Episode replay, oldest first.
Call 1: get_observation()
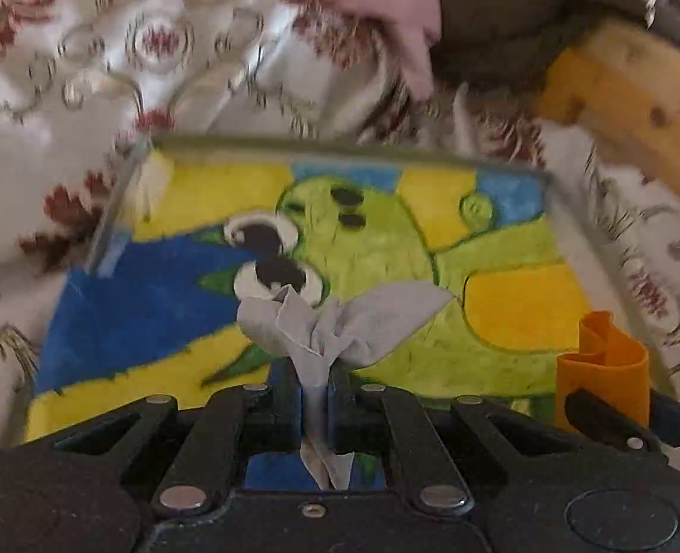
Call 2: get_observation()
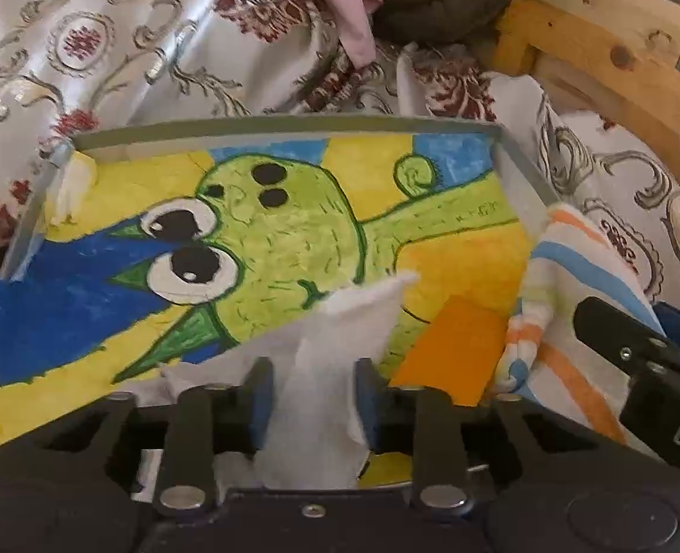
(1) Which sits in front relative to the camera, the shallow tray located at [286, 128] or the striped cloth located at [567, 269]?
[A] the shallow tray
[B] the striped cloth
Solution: B
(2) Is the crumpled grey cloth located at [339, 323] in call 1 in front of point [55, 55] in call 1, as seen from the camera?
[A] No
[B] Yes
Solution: B
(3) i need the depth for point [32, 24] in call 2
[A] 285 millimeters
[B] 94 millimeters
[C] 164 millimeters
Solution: A
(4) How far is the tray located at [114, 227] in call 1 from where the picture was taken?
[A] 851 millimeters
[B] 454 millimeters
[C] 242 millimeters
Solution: C
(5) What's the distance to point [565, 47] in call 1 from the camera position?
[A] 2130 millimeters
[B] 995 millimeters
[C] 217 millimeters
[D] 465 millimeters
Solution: D
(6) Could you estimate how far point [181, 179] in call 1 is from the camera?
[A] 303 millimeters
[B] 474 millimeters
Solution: A
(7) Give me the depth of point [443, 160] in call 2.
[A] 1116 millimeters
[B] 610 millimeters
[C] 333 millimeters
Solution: C
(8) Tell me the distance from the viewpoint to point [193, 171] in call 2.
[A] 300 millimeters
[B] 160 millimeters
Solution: A
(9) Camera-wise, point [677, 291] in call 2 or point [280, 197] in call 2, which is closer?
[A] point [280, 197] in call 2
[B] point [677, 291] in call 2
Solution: B
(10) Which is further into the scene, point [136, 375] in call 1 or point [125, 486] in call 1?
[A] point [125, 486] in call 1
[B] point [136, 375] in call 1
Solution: B
